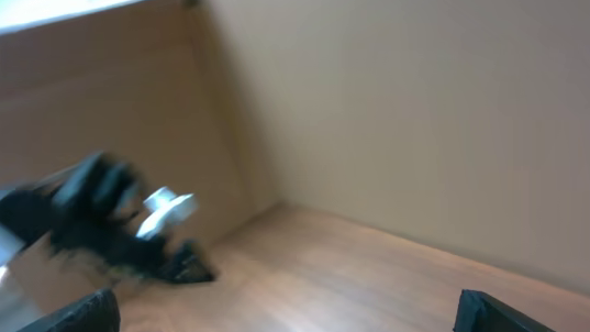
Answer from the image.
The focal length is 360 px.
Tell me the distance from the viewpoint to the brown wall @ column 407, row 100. about 74.3 centimeters
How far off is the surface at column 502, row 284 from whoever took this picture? about 70.9 centimeters
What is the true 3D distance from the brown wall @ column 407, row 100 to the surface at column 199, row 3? about 71.9 centimeters
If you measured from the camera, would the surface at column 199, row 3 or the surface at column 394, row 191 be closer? the surface at column 394, row 191
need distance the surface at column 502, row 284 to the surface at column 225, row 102 about 90.5 centimeters
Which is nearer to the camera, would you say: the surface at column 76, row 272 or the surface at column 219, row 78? the surface at column 76, row 272
